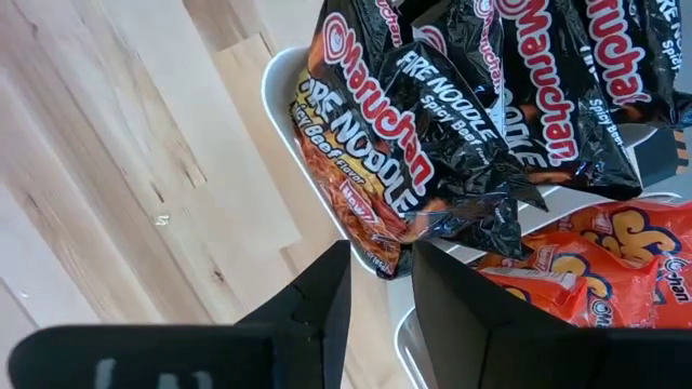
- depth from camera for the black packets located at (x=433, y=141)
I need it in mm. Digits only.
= 139
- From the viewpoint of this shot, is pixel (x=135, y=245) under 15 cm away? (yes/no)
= No.
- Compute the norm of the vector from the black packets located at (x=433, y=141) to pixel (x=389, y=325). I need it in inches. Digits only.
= 8.3
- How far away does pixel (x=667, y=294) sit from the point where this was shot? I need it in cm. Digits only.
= 21.9
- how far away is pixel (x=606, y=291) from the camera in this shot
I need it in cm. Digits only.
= 19.6
